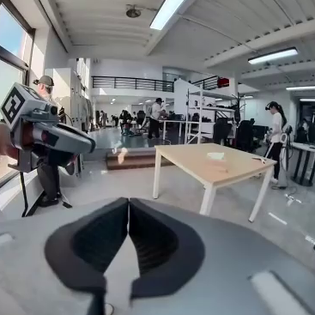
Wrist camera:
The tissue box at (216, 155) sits 3.2 ft from the camera.
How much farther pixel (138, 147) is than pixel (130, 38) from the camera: 5.0 ft.
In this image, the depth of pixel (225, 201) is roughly 6.2 ft.
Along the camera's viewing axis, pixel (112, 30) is 5.4 ft out.
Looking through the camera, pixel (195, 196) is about 6.5 ft away.
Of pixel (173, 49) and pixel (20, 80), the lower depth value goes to pixel (20, 80).
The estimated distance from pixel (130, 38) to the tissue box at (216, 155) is 9.4 ft.
